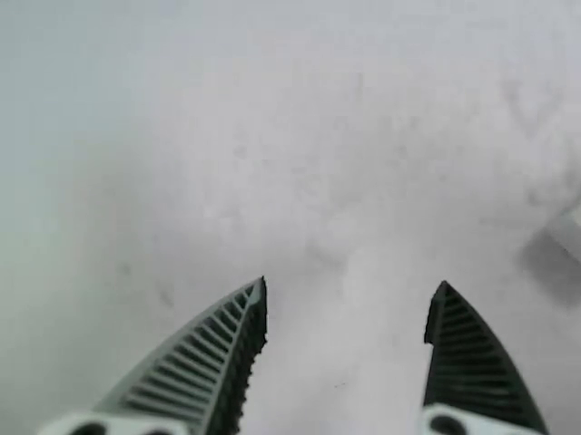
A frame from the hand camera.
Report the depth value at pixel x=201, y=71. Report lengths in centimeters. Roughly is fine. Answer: Looks like 23 cm.
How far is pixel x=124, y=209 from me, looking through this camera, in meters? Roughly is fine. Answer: 0.22 m.
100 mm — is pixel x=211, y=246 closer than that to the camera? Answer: No.
